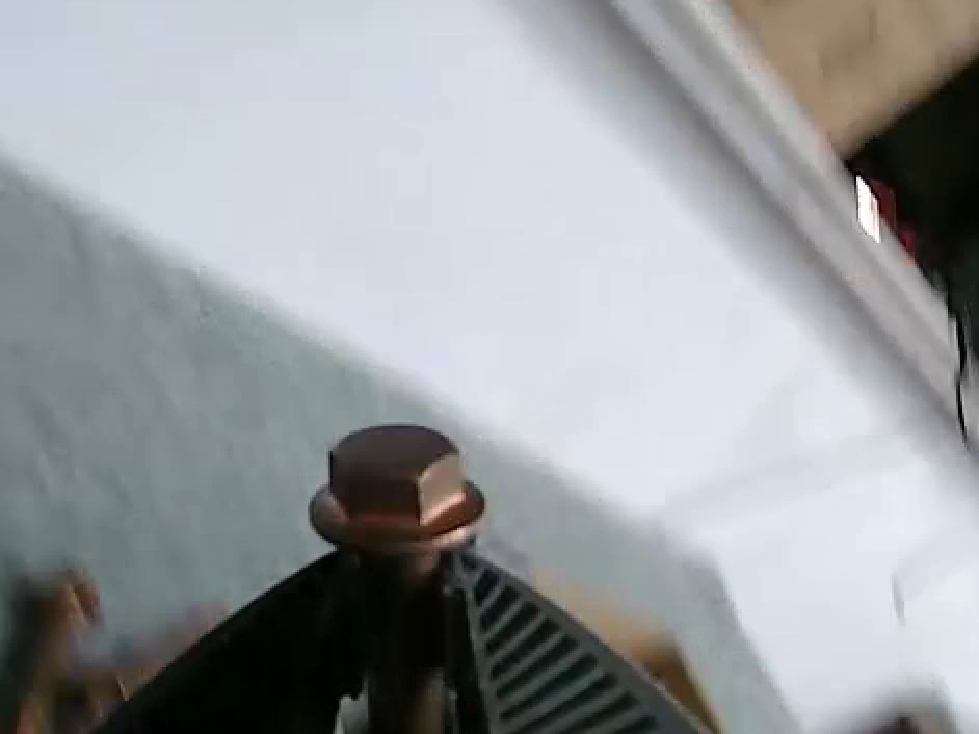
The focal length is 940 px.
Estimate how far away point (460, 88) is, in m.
0.481
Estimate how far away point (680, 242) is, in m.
0.592
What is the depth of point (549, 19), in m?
0.470
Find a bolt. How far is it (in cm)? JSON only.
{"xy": [395, 485], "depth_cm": 11.8}
